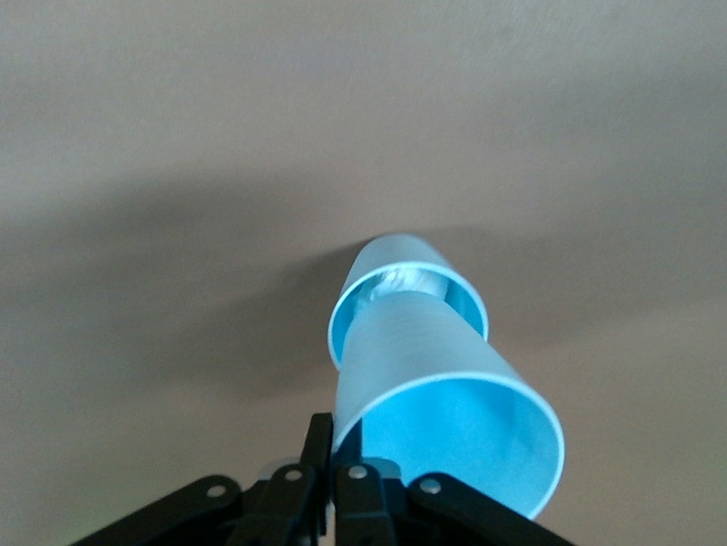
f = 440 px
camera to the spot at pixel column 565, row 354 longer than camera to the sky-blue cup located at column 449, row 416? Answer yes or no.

Yes

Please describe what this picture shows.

The picture shows a black gripper at the bottom edge in front of two light blue cups, one partly inside the mouth of the other, against a plain greyish surface with soft shadows.

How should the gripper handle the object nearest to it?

It should grip the nearest cup gently by its rim or wall to avoid deforming it.

